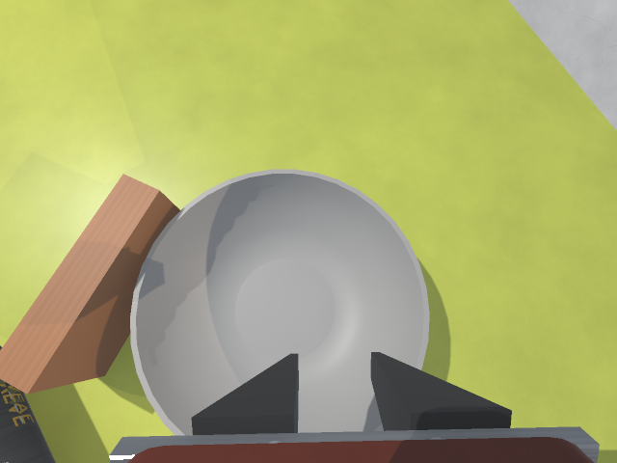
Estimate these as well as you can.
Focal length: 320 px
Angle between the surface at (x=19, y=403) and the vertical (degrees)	15
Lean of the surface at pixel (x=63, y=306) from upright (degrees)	90
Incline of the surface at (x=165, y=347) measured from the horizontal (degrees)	59
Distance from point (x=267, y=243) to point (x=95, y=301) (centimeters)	10
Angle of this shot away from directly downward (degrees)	17
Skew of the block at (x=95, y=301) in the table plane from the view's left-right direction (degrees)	65
